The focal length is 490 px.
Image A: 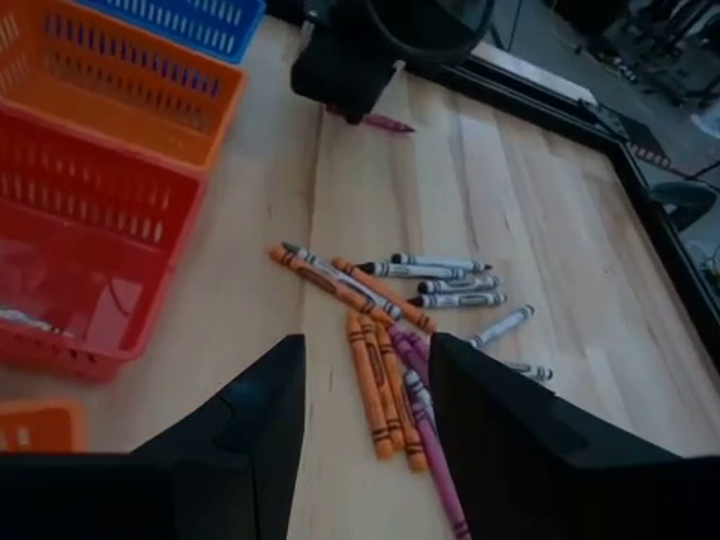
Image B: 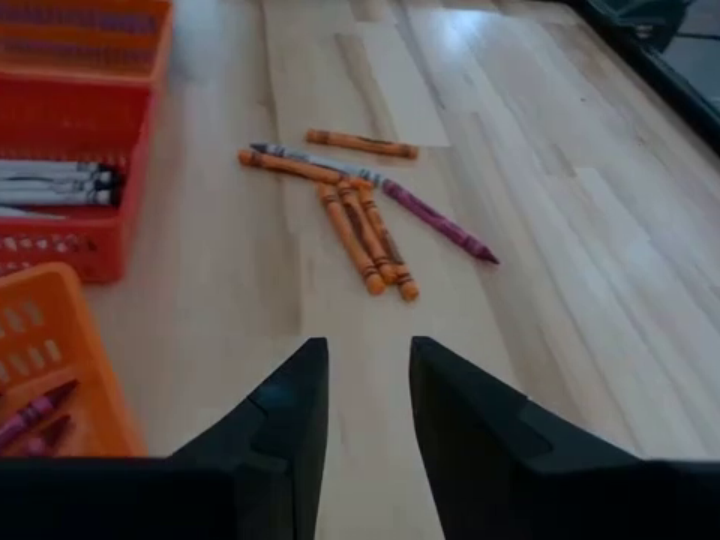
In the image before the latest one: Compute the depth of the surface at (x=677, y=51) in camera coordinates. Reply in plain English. About 4.124 m.
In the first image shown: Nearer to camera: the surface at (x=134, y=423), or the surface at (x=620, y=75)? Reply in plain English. Closer: the surface at (x=134, y=423)
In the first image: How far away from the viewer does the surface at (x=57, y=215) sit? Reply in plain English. Maybe 0.263 m.
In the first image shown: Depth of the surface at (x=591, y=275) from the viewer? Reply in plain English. It's 0.465 m away.
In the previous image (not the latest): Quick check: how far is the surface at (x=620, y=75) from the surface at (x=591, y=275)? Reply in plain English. Roughly 4.030 m in a straight line.
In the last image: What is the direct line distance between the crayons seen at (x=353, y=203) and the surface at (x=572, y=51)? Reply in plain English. Around 0.381 m.
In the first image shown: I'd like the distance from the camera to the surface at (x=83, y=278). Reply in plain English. The camera is 0.248 m from the surface at (x=83, y=278).
